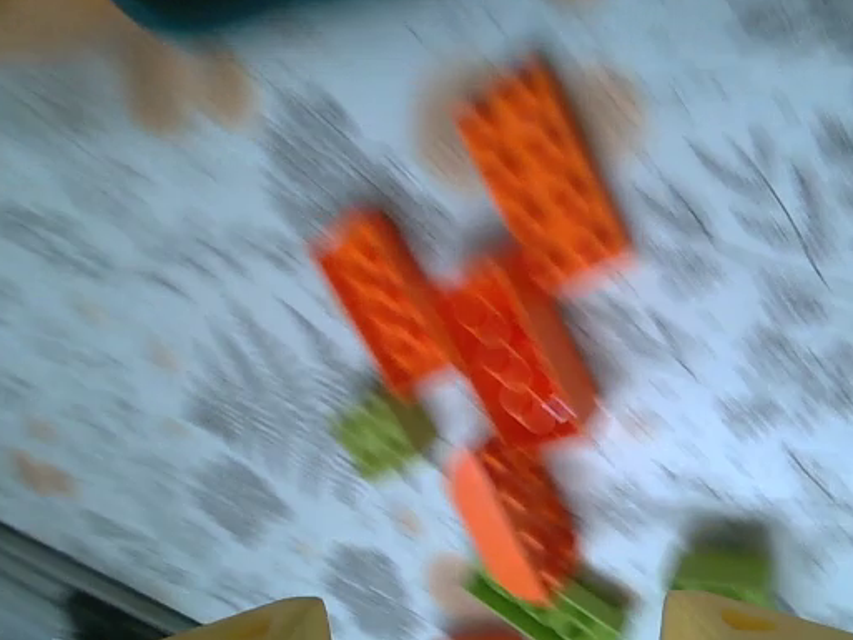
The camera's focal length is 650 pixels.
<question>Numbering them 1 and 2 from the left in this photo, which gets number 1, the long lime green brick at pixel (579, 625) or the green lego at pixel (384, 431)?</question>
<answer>the green lego</answer>
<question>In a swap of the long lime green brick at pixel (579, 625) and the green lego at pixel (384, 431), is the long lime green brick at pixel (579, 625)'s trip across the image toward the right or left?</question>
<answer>left</answer>
